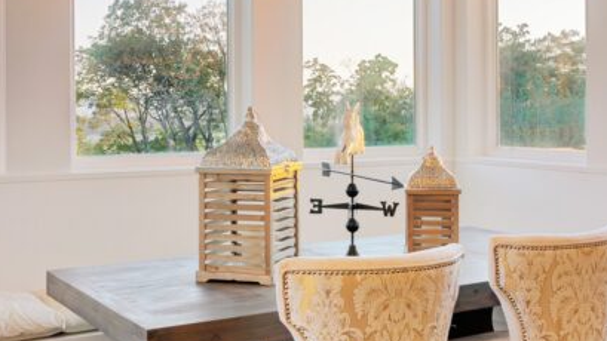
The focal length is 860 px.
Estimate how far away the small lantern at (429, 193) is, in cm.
279.7
